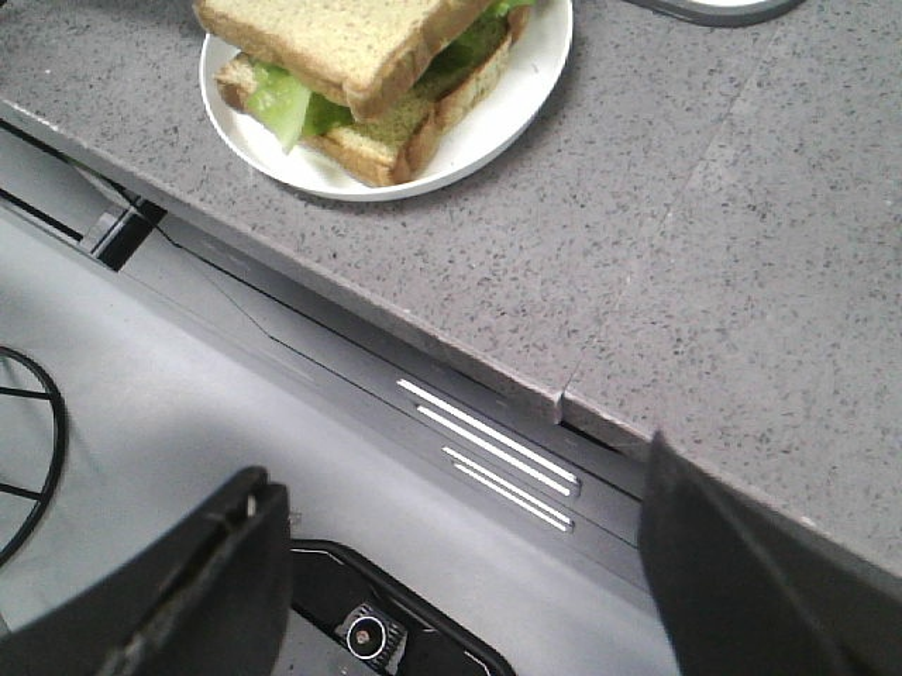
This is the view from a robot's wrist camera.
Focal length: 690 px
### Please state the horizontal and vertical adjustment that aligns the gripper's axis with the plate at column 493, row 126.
Move the gripper 17 millimetres right and 43 millimetres up.

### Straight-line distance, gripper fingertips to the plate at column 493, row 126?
Around 241 millimetres, I'd say.

